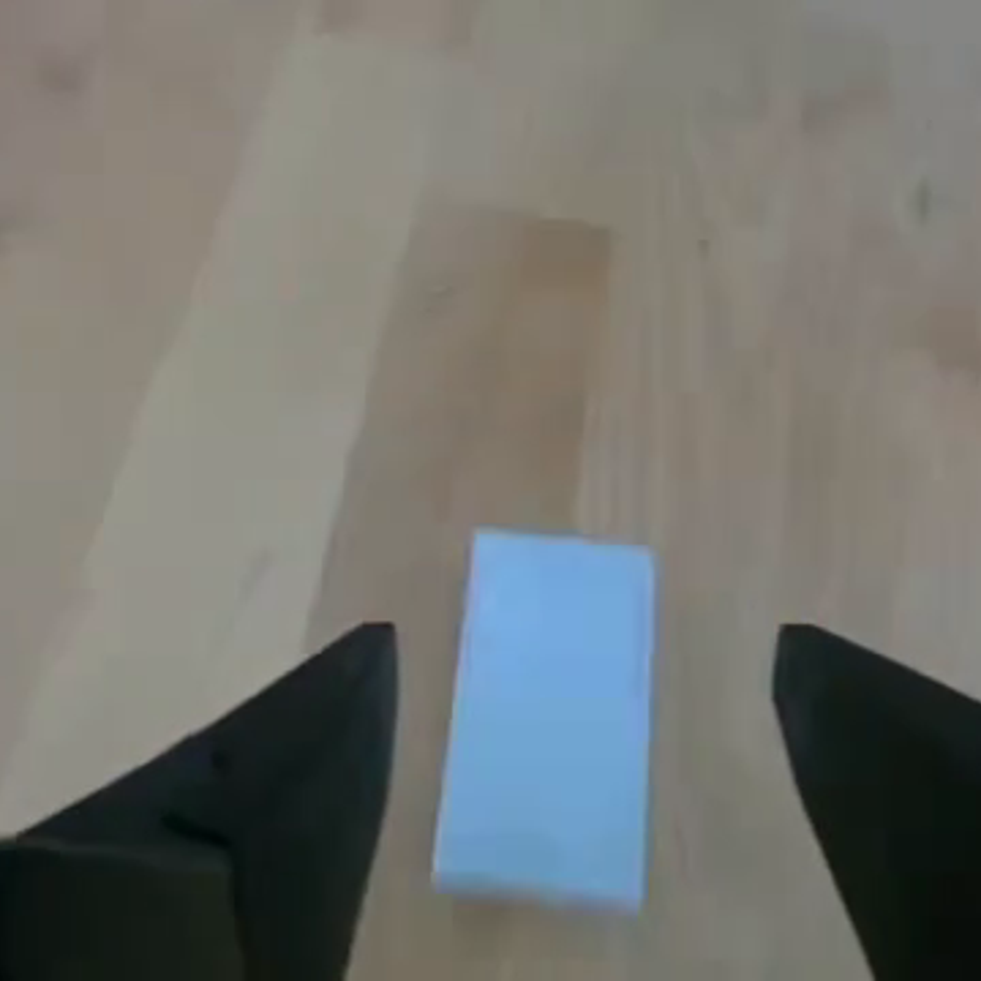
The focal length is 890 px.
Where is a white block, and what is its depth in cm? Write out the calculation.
Location: (551, 715)
Edges: (536, 897), (579, 537)
Span in the image = sqrt((579 - 536)^2 + (897 - 537)^2) = 363 px
Actual span ≈ 6.0 cm
Distance from the camera = focal length * actual span / span in the image = 890 * 6.0 / 363 = 14.7 cm
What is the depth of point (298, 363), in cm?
19.4
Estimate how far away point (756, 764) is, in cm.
16.5
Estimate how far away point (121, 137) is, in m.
0.217
